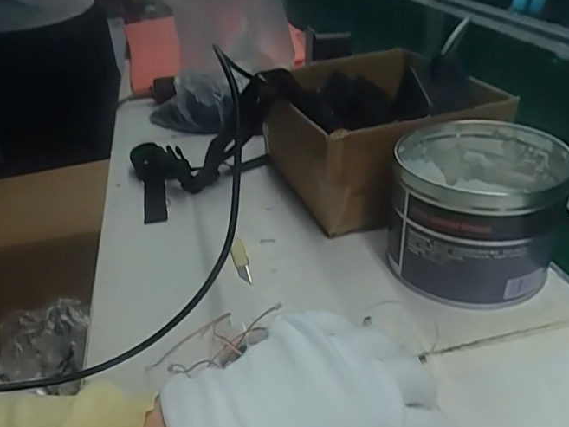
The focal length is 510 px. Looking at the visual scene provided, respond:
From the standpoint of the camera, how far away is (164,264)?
0.619 m

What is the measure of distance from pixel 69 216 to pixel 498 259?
604 millimetres

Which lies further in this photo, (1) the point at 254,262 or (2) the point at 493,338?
(1) the point at 254,262

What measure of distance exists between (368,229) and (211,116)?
330 millimetres

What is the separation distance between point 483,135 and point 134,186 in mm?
391

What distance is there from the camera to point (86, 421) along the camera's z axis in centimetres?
21.6

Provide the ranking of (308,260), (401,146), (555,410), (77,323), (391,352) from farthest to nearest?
(77,323), (308,260), (401,146), (555,410), (391,352)

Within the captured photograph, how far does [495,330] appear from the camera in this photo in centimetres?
38.2

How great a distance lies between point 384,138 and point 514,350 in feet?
0.659

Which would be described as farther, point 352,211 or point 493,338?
point 352,211

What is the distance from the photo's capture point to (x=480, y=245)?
14.77 inches

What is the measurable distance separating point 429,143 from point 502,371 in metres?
0.203

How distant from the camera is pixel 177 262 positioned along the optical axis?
622mm

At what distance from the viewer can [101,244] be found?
0.582m

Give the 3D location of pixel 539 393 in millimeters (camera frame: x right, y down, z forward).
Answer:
(166, 118, 337)

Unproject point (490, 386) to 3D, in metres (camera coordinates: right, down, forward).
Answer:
(0.136, 0.114, 0.339)

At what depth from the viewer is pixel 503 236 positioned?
37.1cm

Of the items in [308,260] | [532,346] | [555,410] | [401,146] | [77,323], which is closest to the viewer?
[555,410]

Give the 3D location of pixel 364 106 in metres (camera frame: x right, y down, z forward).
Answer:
(0.085, -0.114, 0.560)

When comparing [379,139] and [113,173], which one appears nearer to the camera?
[379,139]

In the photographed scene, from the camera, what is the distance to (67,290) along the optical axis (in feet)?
1.992

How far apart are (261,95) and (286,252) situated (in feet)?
0.713

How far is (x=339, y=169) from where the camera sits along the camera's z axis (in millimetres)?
465
